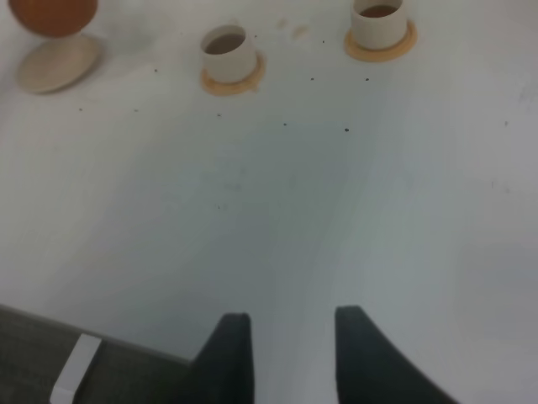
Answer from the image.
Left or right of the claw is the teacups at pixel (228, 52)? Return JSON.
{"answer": "left"}
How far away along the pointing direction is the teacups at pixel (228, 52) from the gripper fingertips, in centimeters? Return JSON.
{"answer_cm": 44.5}
